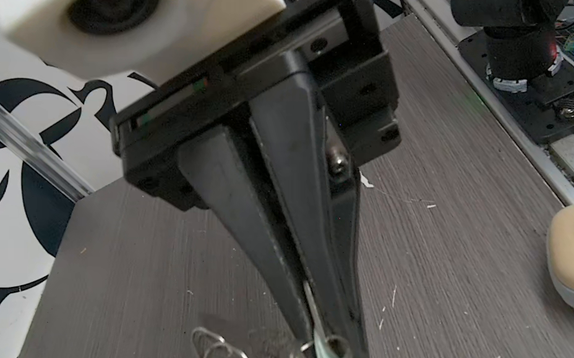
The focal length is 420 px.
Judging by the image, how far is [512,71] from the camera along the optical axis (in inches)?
17.10

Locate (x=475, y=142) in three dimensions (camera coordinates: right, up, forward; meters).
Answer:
(0.198, 0.034, 0.441)

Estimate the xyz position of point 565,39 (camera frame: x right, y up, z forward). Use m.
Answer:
(0.296, 0.138, 0.453)

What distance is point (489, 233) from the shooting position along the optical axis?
0.369m

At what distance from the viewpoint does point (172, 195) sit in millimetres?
163

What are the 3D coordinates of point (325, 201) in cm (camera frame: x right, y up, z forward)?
(1.1, -0.6, 12.1)

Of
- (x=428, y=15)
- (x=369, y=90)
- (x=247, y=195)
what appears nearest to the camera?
(x=247, y=195)

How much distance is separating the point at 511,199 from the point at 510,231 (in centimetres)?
3.4

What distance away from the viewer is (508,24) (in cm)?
38.7

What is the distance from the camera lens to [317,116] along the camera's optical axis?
0.128 m

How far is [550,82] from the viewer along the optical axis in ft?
1.392

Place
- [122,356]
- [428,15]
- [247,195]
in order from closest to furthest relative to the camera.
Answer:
[247,195], [122,356], [428,15]

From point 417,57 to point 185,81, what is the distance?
50.4 cm

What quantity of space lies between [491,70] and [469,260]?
0.696 ft

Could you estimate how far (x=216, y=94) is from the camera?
5.52 inches

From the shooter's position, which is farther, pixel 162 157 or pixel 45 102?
pixel 45 102

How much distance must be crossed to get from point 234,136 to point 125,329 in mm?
466

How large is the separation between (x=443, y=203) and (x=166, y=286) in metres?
0.351

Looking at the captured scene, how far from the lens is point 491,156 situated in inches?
16.57

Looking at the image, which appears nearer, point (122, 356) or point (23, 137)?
point (122, 356)

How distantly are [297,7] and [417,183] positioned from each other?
1.117 ft

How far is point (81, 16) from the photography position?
0.083m

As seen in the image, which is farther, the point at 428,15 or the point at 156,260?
the point at 428,15
